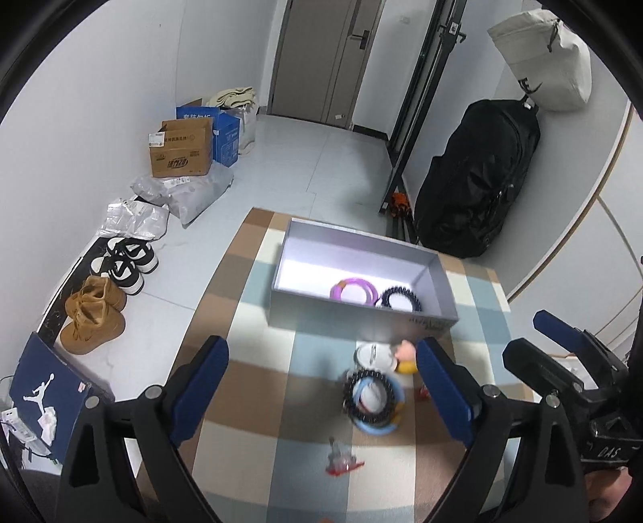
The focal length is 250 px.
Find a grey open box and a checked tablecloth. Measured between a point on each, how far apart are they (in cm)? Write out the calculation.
Grey open box: pixel (442, 290), depth ≈ 25.3 cm
Checked tablecloth: pixel (249, 402), depth ≈ 18.6 cm
Difference in the image plane ≈ 21.7 cm
Depth difference = 25.3 − 18.6 = 6.7 cm
Distance = √(difference in the image plane² + depth difference²) = √(21.7² + 6.7²) = 22.7 cm
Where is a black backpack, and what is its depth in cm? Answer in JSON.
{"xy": [478, 177], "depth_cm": 41.7}
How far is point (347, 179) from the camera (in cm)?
140.0
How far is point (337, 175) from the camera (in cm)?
139.7
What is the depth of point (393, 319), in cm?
21.5
